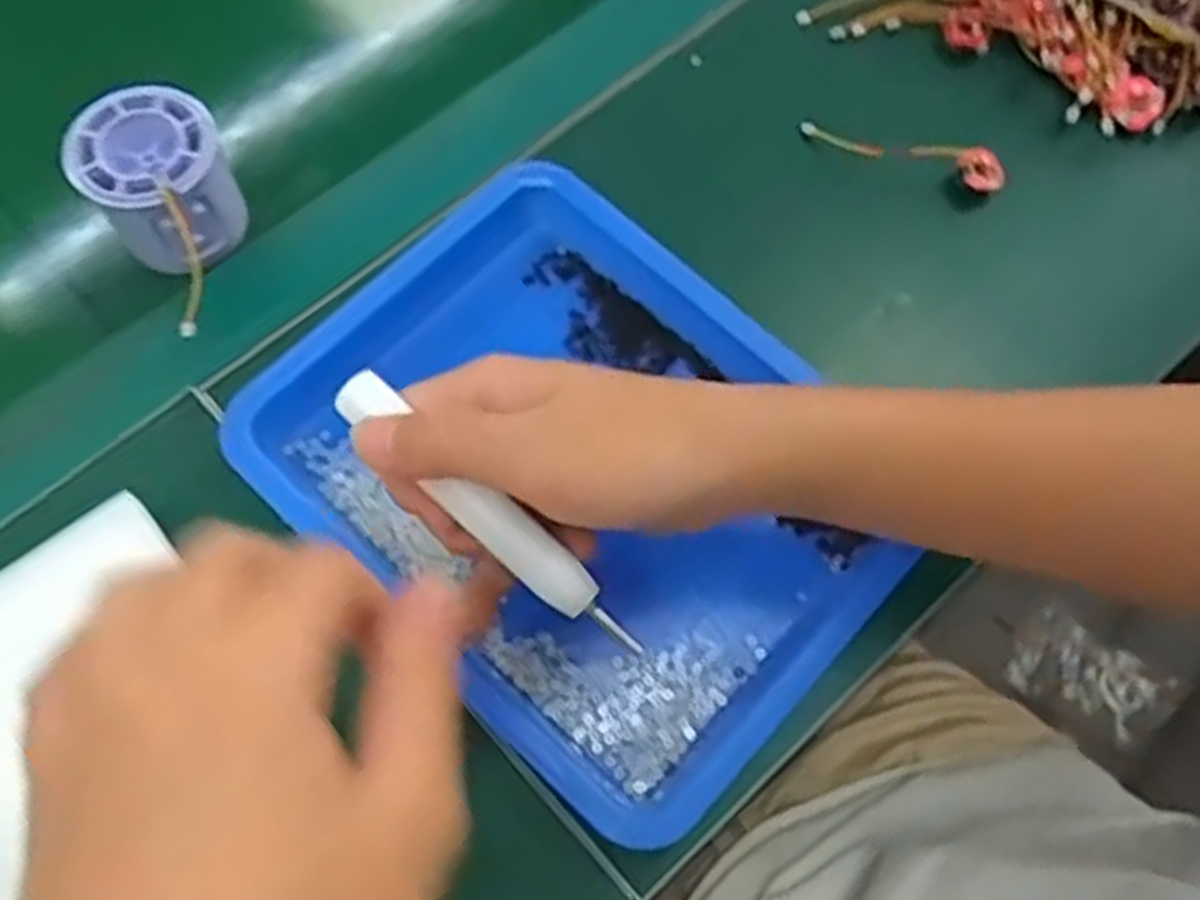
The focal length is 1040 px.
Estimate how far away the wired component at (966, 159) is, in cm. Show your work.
Edge pixels: (803, 121), (1005, 184)
True size ≈ 9.1 cm
Apparent size = sqrt((1005 - 803)^2 + (184 - 121)^2) = 212 px
Distance = focal length * true size / apparent size = 1040 * 9.1 / 212 = 44.6 cm
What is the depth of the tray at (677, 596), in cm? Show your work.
Edge pixels: (380, 273), (804, 696)
True size ≈ 22.2 cm
Apparent size = sqrt((804 - 380)^2 + (696 - 273)^2) = 599 px
Distance = focal length * true size / apparent size = 1040 * 22.2 / 599 = 38.5 cm
